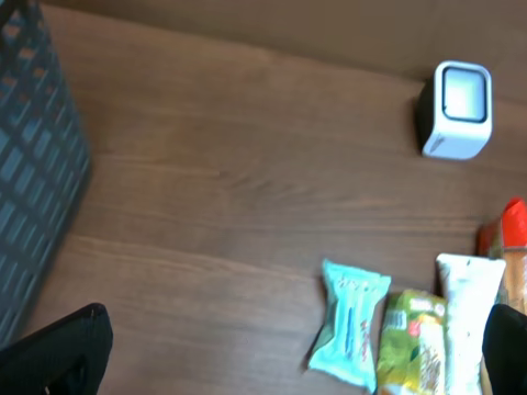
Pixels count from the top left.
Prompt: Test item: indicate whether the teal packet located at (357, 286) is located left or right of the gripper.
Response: right

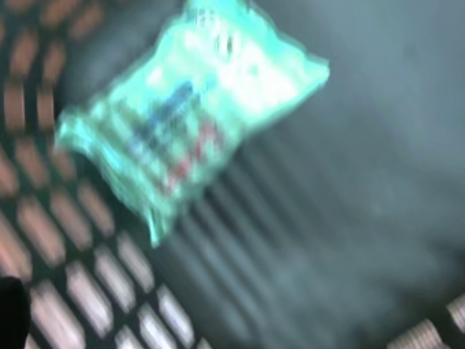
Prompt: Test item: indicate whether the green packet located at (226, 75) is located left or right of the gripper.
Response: left

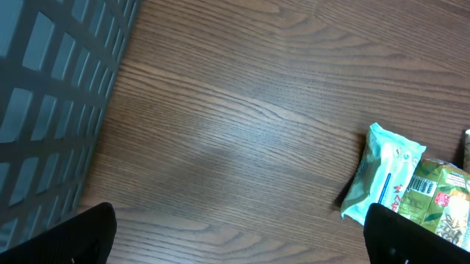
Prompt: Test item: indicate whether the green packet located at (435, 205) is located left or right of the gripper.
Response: right

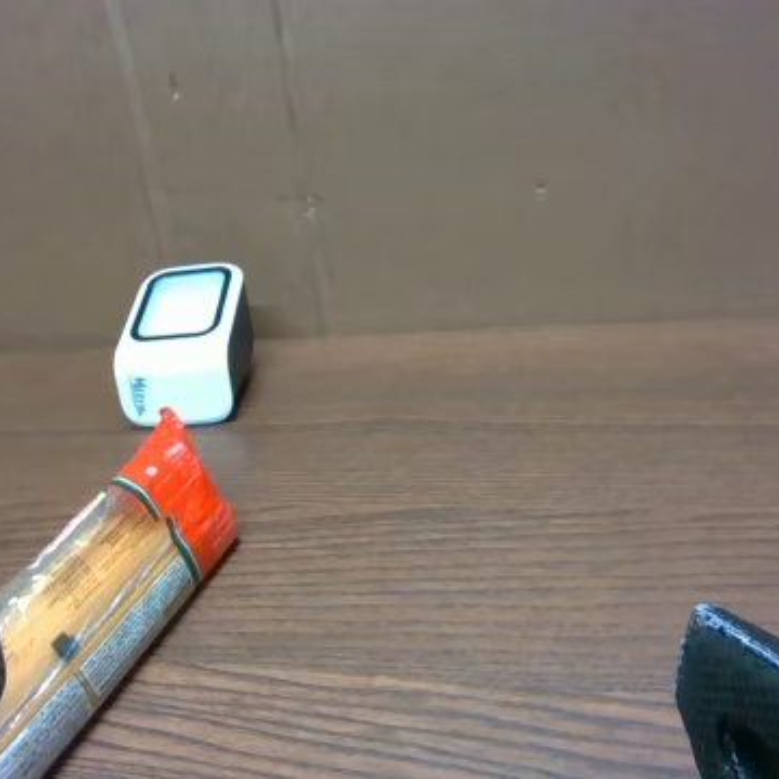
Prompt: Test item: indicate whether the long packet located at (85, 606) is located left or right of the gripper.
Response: left

